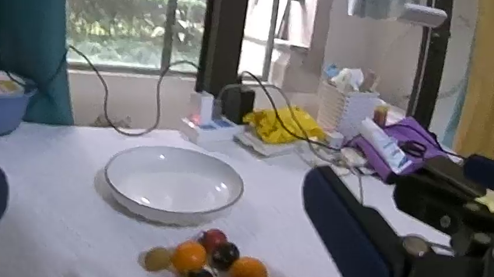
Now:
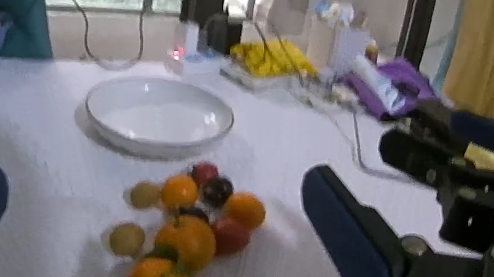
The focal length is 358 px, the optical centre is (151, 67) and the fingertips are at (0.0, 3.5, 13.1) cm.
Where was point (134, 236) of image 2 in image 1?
out of view
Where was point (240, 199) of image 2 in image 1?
[244, 263]
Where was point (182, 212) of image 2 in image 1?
[191, 275]
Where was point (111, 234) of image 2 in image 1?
out of view
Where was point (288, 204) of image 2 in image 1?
[291, 268]
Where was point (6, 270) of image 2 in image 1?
out of view
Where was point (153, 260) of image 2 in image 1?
out of view
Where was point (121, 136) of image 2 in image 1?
[137, 204]
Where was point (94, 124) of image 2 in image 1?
[112, 191]
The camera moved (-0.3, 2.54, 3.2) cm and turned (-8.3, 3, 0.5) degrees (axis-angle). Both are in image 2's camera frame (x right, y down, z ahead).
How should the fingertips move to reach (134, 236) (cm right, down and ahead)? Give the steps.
Same point in image 1: out of view, so can't triangulate
Depth by eye ≈ 23.8 cm
Right of the camera ≈ -1.2 cm
Down from the camera ≈ 12.2 cm
Offset = (right, down, depth) − fingertips = (-1.2, 12.2, 23.8) − (0.0, 3.5, 13.1) = (-1.2, 8.7, 10.7) cm
Between the fingers? no
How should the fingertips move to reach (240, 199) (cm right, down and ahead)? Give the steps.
Same point in image 1: (244, 263)
Lens distortion: too large to triangulate
Depth by eye ≈ 27.9 cm
Right of the camera ≈ 7.4 cm
Down from the camera ≈ 11.1 cm
Offset = (right, down, depth) − fingertips = (7.4, 11.1, 27.9) − (0.0, 3.5, 13.1) = (7.4, 7.6, 14.8) cm
Between the fingers? no
